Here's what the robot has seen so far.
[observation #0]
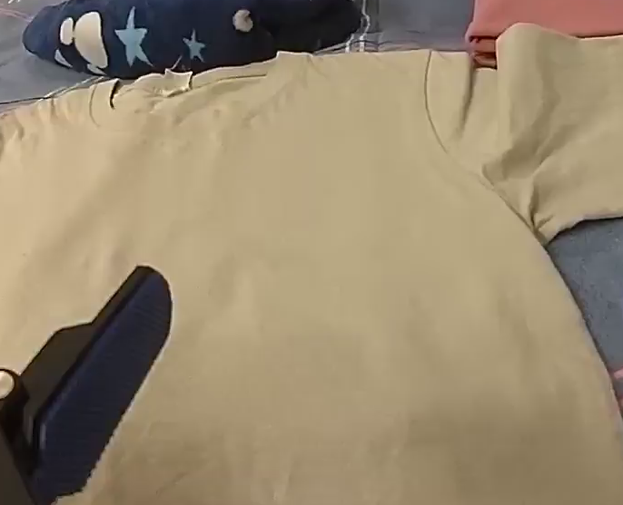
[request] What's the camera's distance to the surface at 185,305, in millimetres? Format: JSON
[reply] {"value_mm": 276}
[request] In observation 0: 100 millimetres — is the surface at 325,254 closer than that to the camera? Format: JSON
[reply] {"value": false}
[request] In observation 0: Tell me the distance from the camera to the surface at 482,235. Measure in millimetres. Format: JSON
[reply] {"value_mm": 261}
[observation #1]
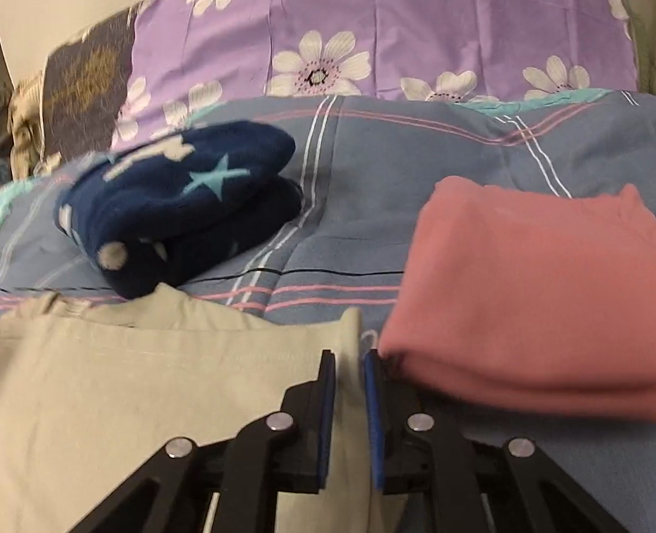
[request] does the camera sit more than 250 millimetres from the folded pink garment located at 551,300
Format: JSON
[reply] {"value": false}
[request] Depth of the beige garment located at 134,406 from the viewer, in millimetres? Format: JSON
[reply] {"value_mm": 142}
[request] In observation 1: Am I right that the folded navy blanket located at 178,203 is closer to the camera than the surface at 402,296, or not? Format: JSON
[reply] {"value": false}
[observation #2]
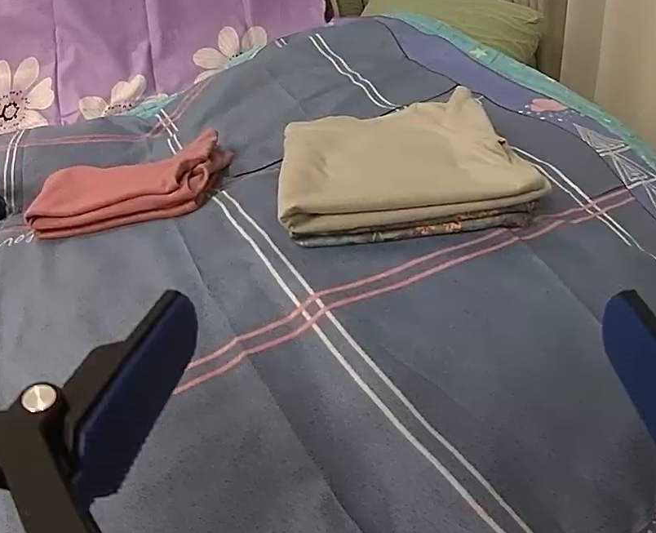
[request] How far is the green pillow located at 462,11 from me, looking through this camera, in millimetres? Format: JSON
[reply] {"value_mm": 884}
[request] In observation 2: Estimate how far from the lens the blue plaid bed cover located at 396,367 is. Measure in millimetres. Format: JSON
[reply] {"value_mm": 329}
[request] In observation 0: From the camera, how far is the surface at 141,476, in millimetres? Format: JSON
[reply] {"value_mm": 214}
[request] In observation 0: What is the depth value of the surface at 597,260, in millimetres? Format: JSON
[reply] {"value_mm": 244}
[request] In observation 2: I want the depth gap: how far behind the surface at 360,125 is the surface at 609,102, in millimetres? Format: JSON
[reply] {"value_mm": 325}
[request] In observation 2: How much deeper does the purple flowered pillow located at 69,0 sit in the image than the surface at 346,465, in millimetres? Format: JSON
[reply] {"value_mm": 714}
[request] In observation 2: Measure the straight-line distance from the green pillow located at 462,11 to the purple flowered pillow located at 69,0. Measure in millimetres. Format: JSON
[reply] {"value_mm": 958}
